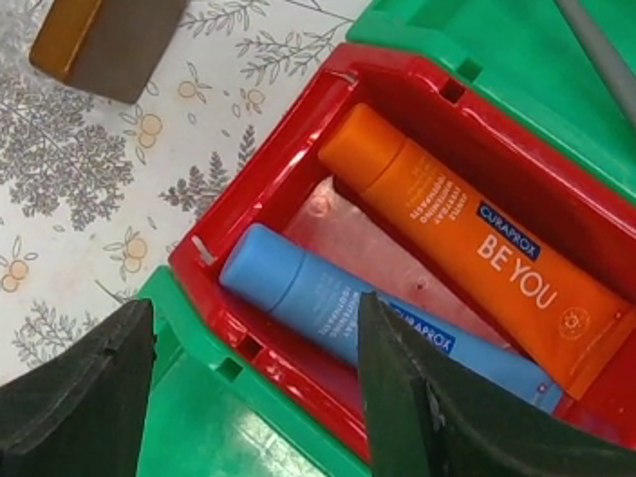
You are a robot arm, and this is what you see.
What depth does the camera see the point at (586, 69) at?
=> It's roughly 31.8 cm from the lens.
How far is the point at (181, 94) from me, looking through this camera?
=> It's about 33.7 cm away.
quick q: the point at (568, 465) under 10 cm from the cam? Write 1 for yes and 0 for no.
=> 1
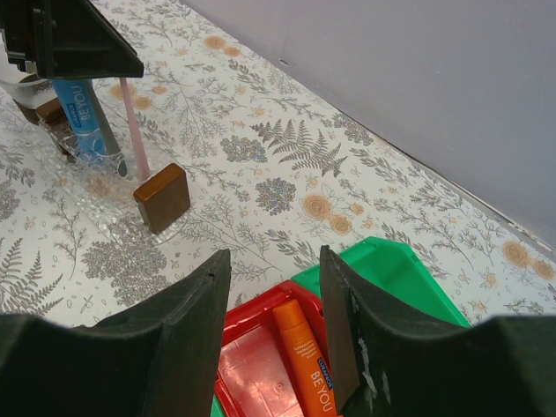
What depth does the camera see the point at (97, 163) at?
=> It's roughly 39.9 cm from the lens.
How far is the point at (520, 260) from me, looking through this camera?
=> It's about 47.9 cm away.
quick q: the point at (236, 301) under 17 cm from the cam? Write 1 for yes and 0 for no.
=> 0
